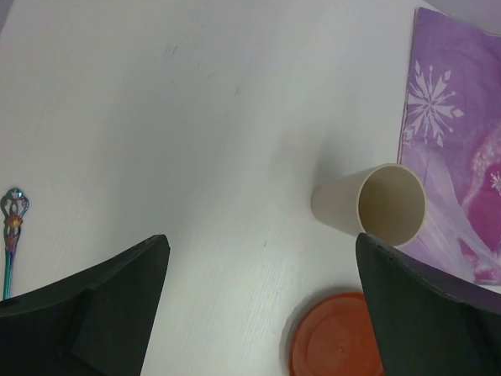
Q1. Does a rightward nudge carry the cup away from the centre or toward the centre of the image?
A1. Away from the centre

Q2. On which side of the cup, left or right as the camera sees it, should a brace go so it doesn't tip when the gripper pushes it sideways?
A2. Right

